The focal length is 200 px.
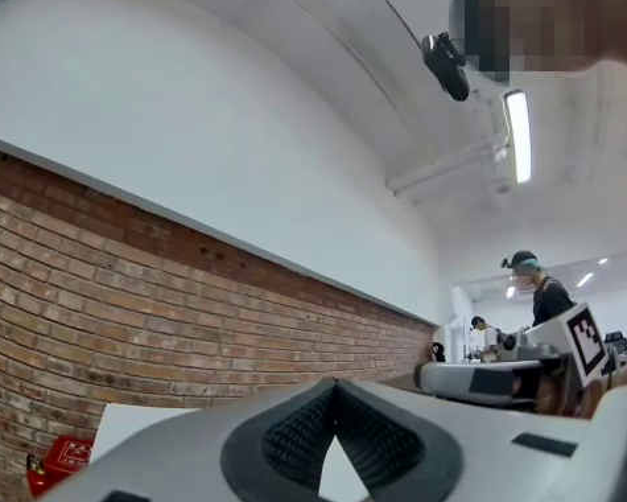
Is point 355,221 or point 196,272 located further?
point 355,221

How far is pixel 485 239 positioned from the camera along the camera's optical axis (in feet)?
9.19

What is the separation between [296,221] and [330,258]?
1.025 ft

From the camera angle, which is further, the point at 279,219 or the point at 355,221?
the point at 355,221

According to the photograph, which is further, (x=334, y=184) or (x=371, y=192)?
(x=371, y=192)

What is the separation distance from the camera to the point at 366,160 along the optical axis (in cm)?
204.8

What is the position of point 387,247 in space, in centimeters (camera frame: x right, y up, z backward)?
(70.4, 4.3, -183.8)

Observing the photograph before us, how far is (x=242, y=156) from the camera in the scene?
0.98 meters

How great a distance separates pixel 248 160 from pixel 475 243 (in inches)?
145.65

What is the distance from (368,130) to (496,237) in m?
2.79

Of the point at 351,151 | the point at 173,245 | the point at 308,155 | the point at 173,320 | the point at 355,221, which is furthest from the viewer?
the point at 351,151

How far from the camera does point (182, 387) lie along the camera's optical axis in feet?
2.04

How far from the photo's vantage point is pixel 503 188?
1.98m

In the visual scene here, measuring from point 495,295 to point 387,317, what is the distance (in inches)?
133.70

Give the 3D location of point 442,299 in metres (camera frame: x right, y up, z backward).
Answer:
(2.225, -0.782, -2.950)

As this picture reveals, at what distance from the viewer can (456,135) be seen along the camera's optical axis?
1910 millimetres

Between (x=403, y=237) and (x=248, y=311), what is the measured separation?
1.94 m

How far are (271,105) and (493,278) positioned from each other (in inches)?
146.67

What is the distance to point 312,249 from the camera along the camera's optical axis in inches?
45.14

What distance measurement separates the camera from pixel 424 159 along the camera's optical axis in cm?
226.8

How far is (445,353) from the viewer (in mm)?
2370

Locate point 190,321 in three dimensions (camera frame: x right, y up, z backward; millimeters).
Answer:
(-521, -279, -743)

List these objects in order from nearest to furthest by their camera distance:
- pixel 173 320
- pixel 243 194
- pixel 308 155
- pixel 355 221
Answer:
pixel 173 320, pixel 243 194, pixel 308 155, pixel 355 221
